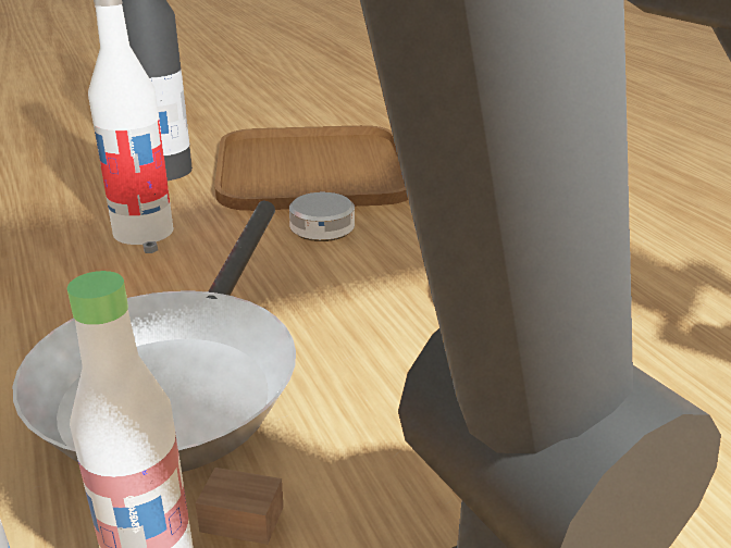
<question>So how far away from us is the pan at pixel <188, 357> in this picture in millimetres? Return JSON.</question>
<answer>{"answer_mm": 745}</answer>
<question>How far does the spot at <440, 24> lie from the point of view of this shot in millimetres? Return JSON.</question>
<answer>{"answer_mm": 212}</answer>
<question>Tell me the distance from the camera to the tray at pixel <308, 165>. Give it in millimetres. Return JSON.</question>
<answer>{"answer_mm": 1185}</answer>
